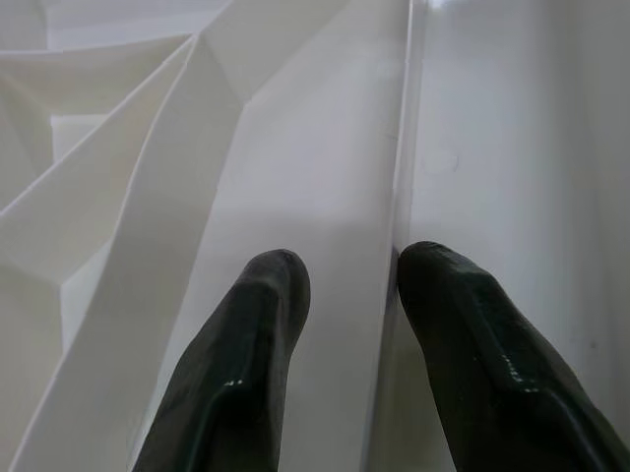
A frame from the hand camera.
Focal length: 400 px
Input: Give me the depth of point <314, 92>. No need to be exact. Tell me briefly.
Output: Point <314, 92> is at a depth of 6 inches.
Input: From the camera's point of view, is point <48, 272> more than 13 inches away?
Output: No
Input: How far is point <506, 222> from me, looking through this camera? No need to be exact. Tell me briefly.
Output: Point <506, 222> appears at a camera distance of 5 inches.
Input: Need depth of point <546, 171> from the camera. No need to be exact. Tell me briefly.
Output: The photo places point <546, 171> at a depth of 5 inches.
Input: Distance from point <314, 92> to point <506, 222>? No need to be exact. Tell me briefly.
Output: The Euclidean distance from point <506, 222> to point <314, 92> measures 3 inches.
